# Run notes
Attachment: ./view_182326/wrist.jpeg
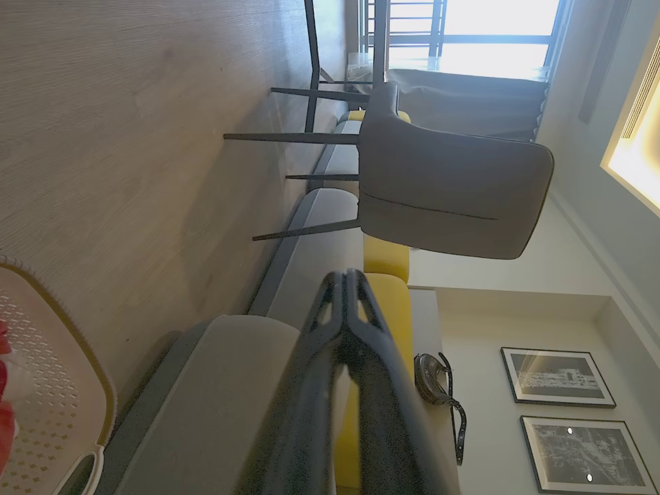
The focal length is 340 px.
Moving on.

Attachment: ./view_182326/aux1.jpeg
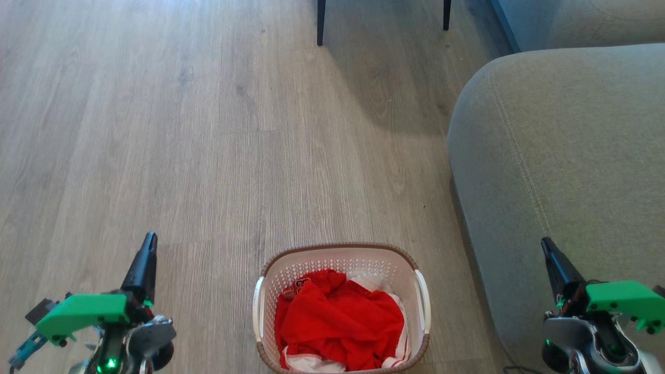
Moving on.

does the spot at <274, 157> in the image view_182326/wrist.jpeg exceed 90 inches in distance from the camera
nope

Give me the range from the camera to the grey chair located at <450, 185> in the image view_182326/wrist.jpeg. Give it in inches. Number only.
37.4

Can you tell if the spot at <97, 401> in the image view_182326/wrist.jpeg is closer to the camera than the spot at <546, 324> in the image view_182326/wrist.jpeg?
yep

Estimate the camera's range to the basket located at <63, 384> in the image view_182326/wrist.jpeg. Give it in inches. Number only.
17.3

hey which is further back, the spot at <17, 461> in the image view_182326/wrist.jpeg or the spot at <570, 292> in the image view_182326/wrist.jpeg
spot at <570, 292> in the image view_182326/wrist.jpeg

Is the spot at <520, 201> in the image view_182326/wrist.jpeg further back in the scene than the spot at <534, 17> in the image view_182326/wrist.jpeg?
nope

